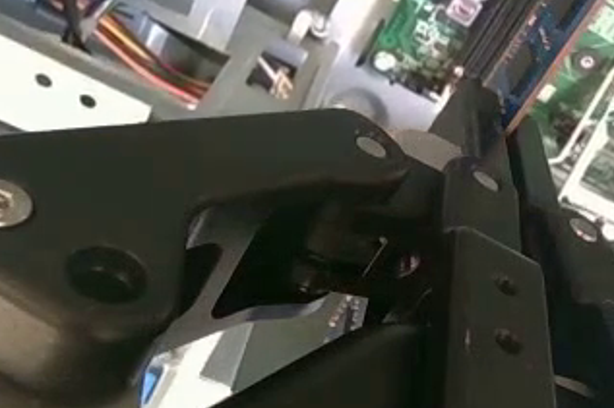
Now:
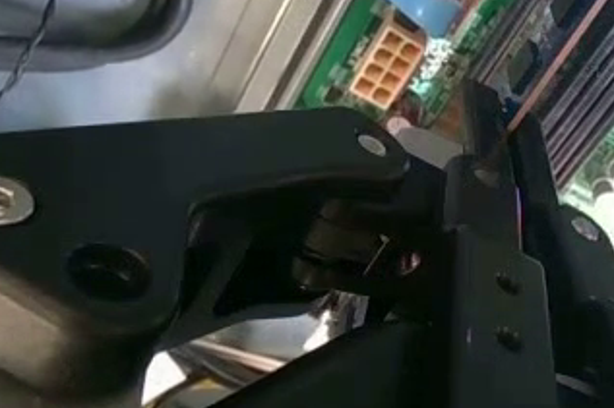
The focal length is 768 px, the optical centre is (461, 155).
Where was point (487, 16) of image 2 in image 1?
out of view
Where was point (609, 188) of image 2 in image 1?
out of view
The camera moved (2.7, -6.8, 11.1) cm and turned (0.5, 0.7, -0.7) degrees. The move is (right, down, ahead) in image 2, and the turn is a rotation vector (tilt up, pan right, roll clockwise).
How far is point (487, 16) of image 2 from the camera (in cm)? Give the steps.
In image 1: out of view, so can't triangulate
Estimated depth ≈ 17.2 cm
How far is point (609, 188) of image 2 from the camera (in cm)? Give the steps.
In image 1: out of view, so can't triangulate
Estimated depth ≈ 19.9 cm
